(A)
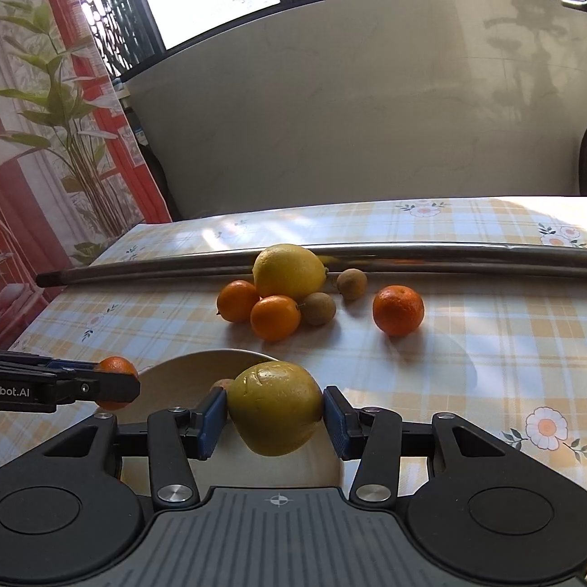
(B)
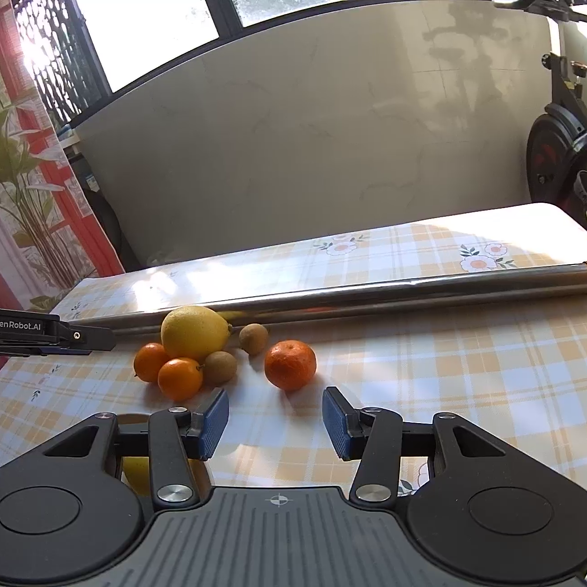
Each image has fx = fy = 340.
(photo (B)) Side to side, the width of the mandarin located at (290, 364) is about 4.1 centimeters.
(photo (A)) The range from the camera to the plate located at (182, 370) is 25.2 centimeters.
